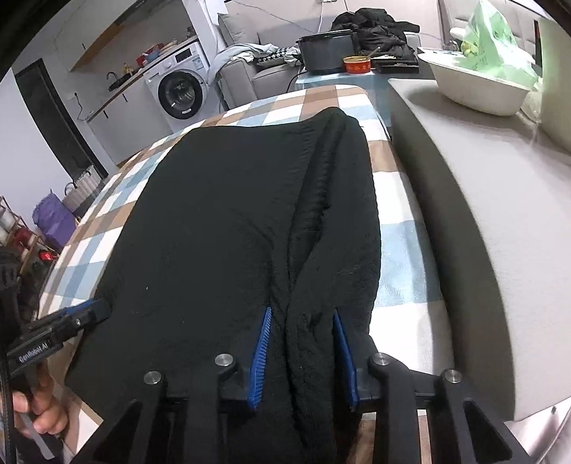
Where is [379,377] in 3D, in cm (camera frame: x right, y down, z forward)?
(3.0, 4.7, 6.2)

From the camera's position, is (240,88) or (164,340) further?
(240,88)

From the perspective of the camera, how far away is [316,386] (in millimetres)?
91

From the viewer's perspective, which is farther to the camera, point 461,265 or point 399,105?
point 399,105

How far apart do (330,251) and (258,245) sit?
56 millimetres

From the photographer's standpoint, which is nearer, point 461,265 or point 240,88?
point 461,265

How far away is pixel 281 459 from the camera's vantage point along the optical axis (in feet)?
0.24

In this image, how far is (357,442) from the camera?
8.1 centimetres

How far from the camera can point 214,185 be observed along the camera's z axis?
23.9cm

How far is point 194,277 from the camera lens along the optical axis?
171mm

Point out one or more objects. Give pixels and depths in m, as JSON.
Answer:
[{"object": "washing machine", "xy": [180, 92], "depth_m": 1.839}, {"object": "grey table", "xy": [486, 205], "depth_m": 0.094}, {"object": "dark pot", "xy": [329, 53], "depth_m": 0.873}]

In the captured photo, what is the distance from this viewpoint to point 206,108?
1.89m

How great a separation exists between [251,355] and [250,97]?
1945mm

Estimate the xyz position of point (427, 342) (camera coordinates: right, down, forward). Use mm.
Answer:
(79, 60, 105)

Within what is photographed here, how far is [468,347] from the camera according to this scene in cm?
9.0

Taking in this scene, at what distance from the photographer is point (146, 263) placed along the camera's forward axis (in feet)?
0.64

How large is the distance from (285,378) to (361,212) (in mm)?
115

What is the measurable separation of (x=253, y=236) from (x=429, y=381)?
149 mm
